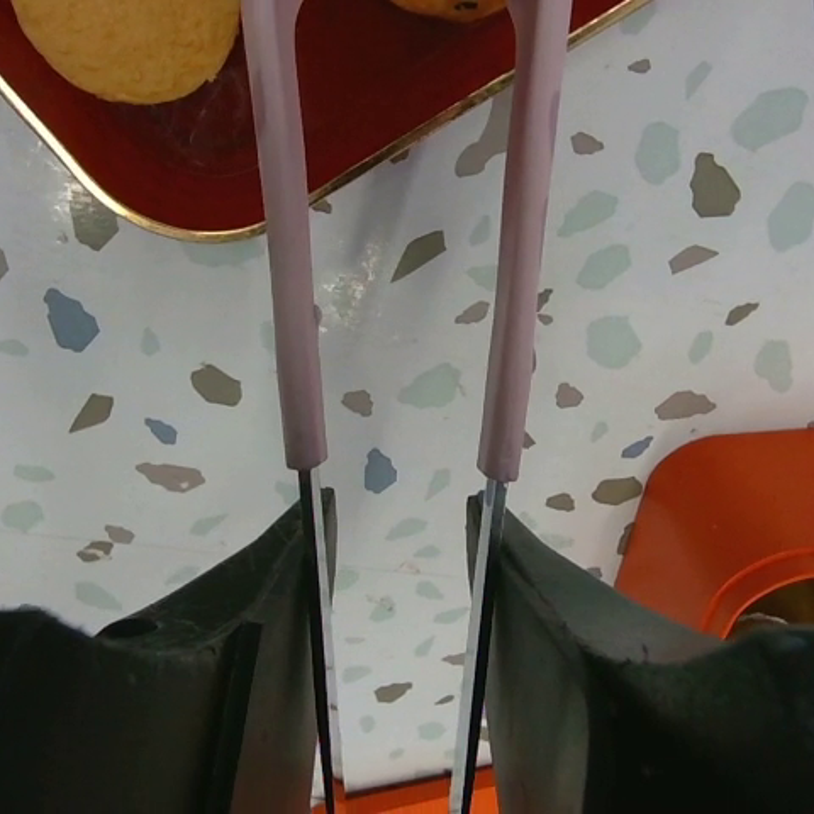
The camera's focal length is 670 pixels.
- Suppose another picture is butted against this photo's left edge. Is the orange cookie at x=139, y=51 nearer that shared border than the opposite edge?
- yes
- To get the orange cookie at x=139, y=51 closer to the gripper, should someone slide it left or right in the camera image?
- right
